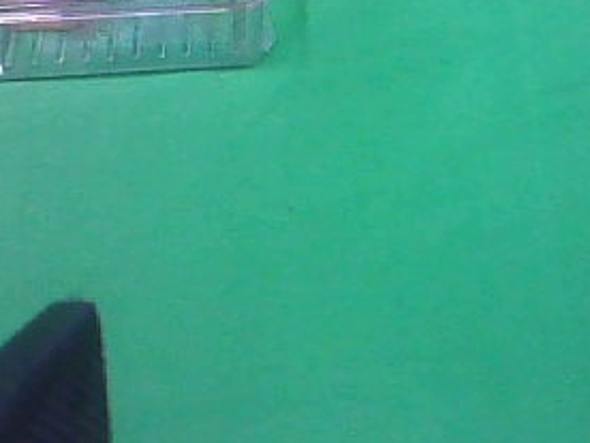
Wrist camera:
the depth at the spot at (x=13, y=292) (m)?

Approximately 0.405 meters

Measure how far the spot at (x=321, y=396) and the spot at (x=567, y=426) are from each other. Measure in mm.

Approximately 83 millimeters

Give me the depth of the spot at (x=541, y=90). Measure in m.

Approximately 0.441 meters

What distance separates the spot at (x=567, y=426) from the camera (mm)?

Approximately 365 millimeters

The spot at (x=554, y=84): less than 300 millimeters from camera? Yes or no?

No

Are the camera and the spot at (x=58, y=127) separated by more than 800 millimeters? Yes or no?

No

